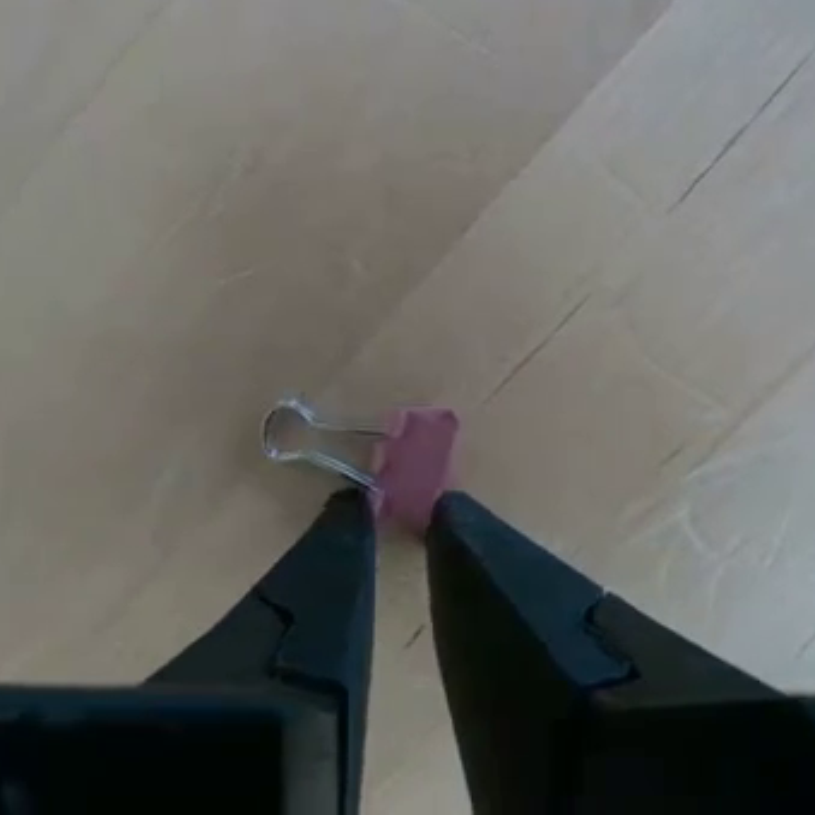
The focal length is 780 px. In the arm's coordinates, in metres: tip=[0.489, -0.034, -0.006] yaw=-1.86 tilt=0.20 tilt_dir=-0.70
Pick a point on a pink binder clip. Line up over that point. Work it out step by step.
Pink binder clip: at (407, 479)
Where the gripper would land: (376, 525)
Gap right in the picture: about 0.004 m
Gap up in the picture: about 0.007 m
Picture right, in the arm's axes = (cos(yaw), sin(yaw)) = (cos(-1.86), sin(-1.86)) = (-0.285, -0.958)
Picture up, in the arm's axes = (-sin(yaw), cos(yaw)) = (0.958, -0.285)
Move = gap right * picture right + gap up * picture up = 0.004 * (-0.285, -0.958) + 0.007 * (0.958, -0.285) = (0.006, -0.006) m
Goal = tip + move = (0.489, -0.034) + (0.006, -0.006) = (0.495, -0.040) m
Length of the move = sqrt(0.006^2 + (-0.006)^2) = 0.008 m
Lined up before moving (within 0.02 m)? 0.008 < 0.02, so yes
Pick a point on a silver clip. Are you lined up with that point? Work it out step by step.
Silver clip: at (289, 407)
Where the gripper would land: (376, 525)
Gap right in the picture: about -0.012 m
Gap up in the picture: about 0.018 m
Picture right, in the arm's axes = (cos(yaw), sin(yaw)) = (cos(-1.86), sin(-1.86)) = (-0.285, -0.958)
Picture up, in the arm's axes = (-sin(yaw), cos(yaw)) = (0.958, -0.285)
Move = gap right * picture right + gap up * picture up = -0.012 * (-0.285, -0.958) + 0.018 * (0.958, -0.285) = (0.021, 0.006) m
Goal = tip + move = (0.489, -0.034) + (0.021, 0.006) = (0.510, -0.028) m
Length of the move = sqrt(0.021^2 + 0.006^2) = 0.022 m
Lined up (within 0.02 m)? 0.022 >= 0.02, so no
